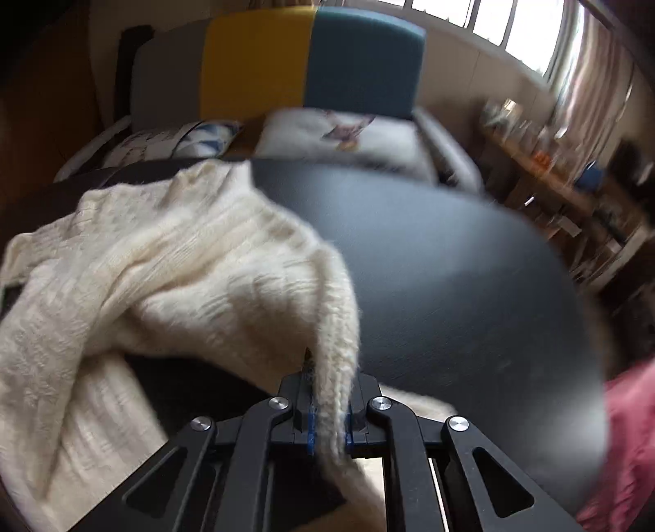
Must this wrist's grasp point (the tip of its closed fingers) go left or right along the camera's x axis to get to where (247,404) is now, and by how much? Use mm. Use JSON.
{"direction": "left", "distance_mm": 53}

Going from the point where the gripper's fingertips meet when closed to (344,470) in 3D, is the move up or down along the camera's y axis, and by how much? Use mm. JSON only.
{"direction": "down", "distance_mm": 27}

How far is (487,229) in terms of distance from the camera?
303mm

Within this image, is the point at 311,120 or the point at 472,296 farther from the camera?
the point at 311,120

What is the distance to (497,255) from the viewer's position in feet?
0.903

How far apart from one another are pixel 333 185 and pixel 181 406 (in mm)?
291

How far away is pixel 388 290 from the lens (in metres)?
0.224

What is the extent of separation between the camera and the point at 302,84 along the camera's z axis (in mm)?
620

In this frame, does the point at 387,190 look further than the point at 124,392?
Yes

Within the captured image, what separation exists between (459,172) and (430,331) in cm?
41.4

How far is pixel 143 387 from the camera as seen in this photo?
0.466 feet

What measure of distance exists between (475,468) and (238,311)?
5.22 inches

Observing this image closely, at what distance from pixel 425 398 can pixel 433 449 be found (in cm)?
12.3

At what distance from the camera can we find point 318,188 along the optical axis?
296mm

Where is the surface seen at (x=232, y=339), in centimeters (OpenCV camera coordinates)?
(-5.4, 3.1, 13.7)

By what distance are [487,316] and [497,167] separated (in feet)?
3.832

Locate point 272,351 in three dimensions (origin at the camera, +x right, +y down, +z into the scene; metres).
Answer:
(-0.030, 0.036, 0.136)

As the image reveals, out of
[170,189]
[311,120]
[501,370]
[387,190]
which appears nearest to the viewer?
[501,370]

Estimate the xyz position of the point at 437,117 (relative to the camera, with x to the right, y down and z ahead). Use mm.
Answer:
(512, -777, 884)

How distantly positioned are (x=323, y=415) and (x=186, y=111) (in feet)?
3.375

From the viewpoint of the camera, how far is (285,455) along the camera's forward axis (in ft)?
0.201

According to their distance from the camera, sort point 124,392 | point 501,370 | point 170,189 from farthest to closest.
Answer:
point 170,189 > point 501,370 > point 124,392

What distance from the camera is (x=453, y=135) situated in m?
0.927

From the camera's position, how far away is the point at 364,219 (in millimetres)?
274

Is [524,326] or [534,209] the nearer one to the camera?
[524,326]

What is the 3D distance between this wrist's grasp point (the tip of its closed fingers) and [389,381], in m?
0.075

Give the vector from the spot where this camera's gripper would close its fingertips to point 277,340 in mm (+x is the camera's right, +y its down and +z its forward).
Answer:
(-27, -8, 3)
